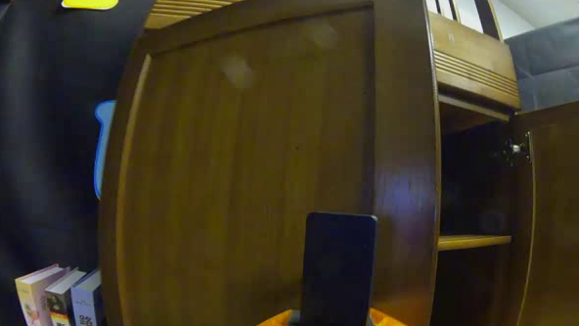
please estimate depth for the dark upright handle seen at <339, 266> Roughly 11 centimetres from the viewpoint.
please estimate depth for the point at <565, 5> Roughly 151 centimetres from the viewpoint.
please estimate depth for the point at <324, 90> Roughly 18 centimetres from the viewpoint.
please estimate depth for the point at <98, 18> Roughly 66 centimetres from the viewpoint.
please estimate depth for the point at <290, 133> Roughly 18 centimetres from the viewpoint.
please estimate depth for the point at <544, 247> Roughly 33 centimetres from the viewpoint.
